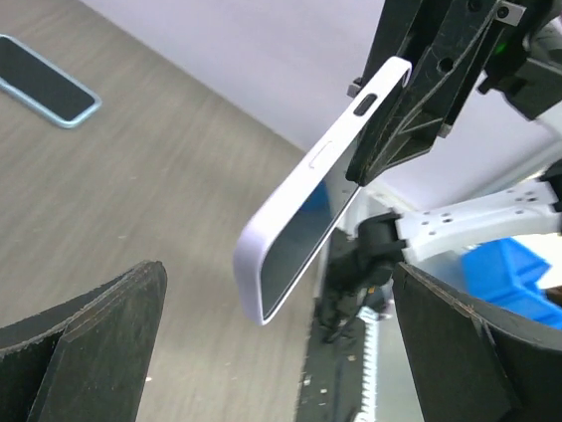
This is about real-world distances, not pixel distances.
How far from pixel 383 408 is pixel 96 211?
0.48 meters

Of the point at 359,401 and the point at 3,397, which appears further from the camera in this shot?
the point at 359,401

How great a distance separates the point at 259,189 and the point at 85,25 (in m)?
0.39

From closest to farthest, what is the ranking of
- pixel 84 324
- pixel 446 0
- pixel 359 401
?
pixel 84 324
pixel 446 0
pixel 359 401

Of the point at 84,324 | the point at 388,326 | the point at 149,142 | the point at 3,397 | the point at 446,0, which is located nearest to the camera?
the point at 3,397

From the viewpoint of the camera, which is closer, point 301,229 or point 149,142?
point 301,229

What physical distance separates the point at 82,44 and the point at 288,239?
618mm

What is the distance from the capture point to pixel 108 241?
0.47m

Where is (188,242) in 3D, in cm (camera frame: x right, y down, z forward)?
(-12.6, 4.3, 53.5)

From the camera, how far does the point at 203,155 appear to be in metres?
0.64

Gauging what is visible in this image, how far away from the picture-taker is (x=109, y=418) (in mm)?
99

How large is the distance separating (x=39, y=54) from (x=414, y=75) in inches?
22.26

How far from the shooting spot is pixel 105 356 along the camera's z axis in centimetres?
9.7

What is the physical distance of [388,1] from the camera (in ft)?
0.74

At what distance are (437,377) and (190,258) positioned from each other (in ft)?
1.47

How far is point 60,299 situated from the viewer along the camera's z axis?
410 millimetres

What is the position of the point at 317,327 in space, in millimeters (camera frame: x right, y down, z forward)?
(55, 174, 576)

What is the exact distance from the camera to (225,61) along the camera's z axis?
75.1 cm

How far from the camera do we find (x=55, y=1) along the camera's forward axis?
640mm

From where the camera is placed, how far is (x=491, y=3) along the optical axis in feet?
0.66

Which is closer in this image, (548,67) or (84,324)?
(84,324)

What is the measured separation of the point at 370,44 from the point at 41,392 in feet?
2.35

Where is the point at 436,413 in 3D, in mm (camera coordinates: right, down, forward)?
(43, 56, 105)
